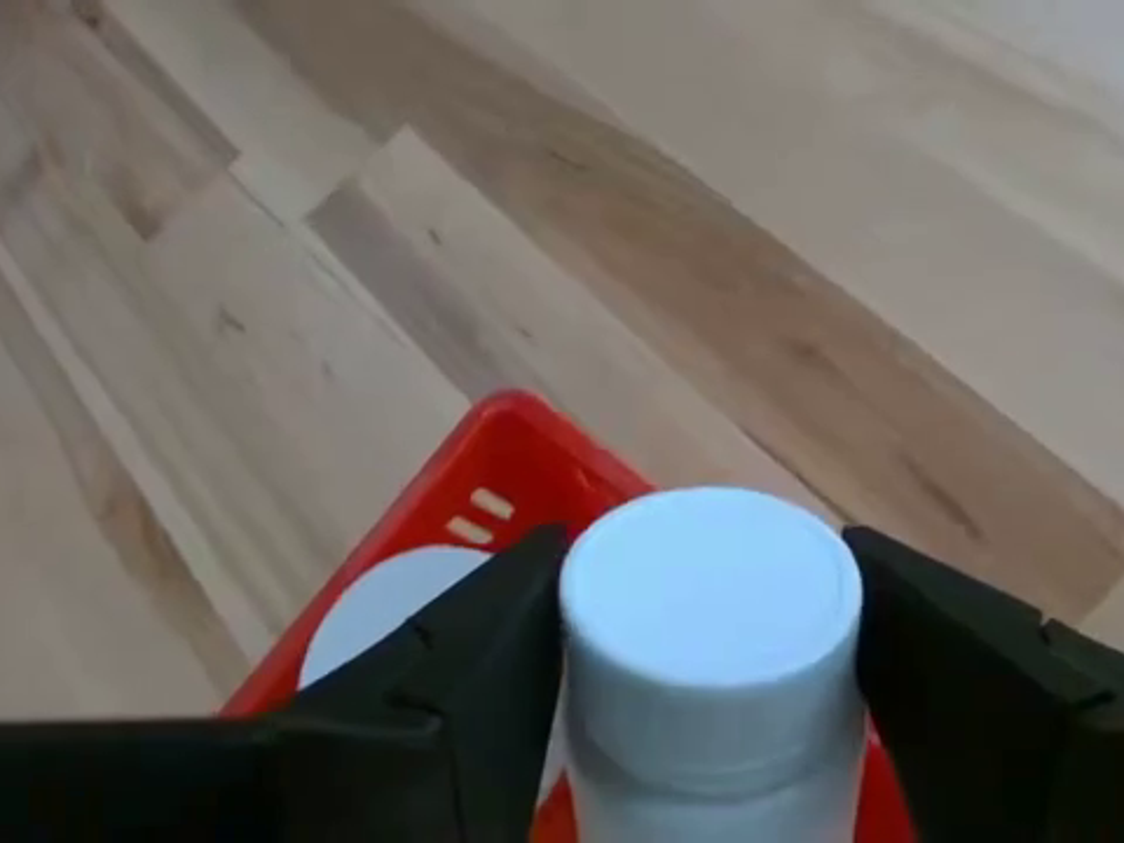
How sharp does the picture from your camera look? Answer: The picture is somewhat soft and slightly blurry.
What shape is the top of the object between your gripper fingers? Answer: Round
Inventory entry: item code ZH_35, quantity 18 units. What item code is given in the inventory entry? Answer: ZH_35
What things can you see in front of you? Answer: I can see a white cylindrical object between my black gripper fingers, a red container with a white rounded object in it, and a wooden surface.
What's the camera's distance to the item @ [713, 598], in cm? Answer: Approx. 8.5 centimeters
